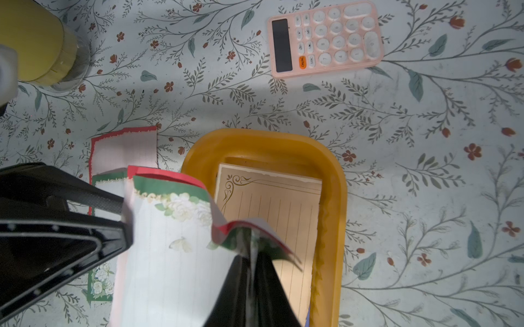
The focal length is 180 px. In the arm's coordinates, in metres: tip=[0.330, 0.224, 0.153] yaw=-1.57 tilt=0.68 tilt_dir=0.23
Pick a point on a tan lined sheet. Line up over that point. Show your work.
Tan lined sheet: pixel (283, 203)
Spot straight below the gripper: (255, 265)
Offset right in the image ~ 0.011 m
Offset up in the image ~ 0.026 m
Image right, in the arm's axes = (cos(yaw), sin(yaw)) = (cos(-1.57), sin(-1.57)) = (0.001, -1.000)
Image up, in the arm's axes = (-sin(yaw), cos(yaw)) = (1.000, 0.001)
Move = offset right * image right + offset up * image up = 0.011 * (0.001, -1.000) + 0.026 * (1.000, 0.001) = (0.026, -0.011) m
New position = tip + move = (0.330, 0.224) + (0.026, -0.011) = (0.356, 0.213) m
Distance to move = sqrt(0.026**2 + (-0.011)**2) = 0.028 m
Lined up to begin with (within 0.02 m)? 0.028 >= 0.02, so no
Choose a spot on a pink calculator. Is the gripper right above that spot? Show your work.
Pink calculator: pixel (325, 36)
Spot straight below the gripper: (255, 265)
Offset right in the image ~ 0.071 m
Offset up in the image ~ 0.229 m
Image right, in the arm's axes = (cos(yaw), sin(yaw)) = (cos(-1.57), sin(-1.57)) = (0.001, -1.000)
Image up, in the arm's axes = (-sin(yaw), cos(yaw)) = (1.000, 0.001)
Move = offset right * image right + offset up * image up = 0.071 * (0.001, -1.000) + 0.229 * (1.000, 0.001) = (0.229, -0.071) m
New position = tip + move = (0.330, 0.224) + (0.229, -0.071) = (0.559, 0.153) m
Distance to move = sqrt(0.229**2 + (-0.071)**2) = 0.240 m
Lined up (within 0.02 m)? 0.240 >= 0.02, so no
